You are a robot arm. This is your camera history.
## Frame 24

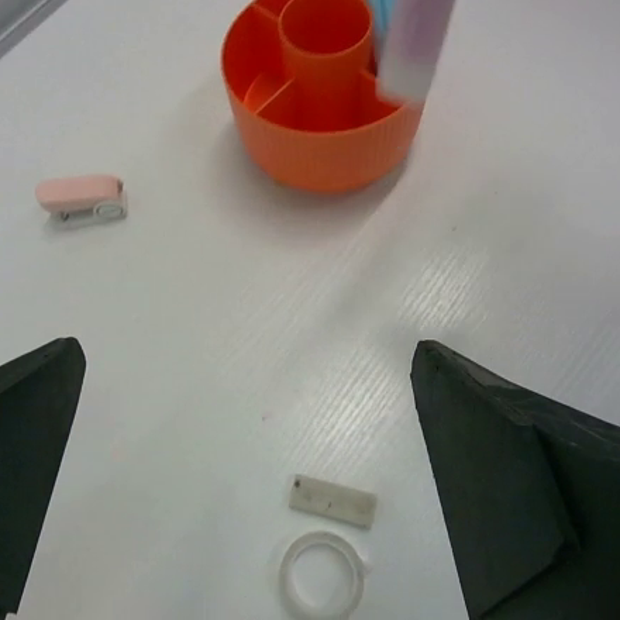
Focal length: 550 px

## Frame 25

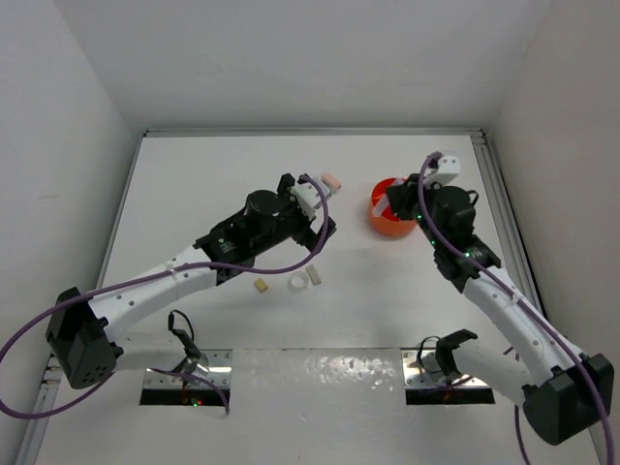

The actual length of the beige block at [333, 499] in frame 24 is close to 5.5cm.
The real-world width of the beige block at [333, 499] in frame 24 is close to 2.2cm.
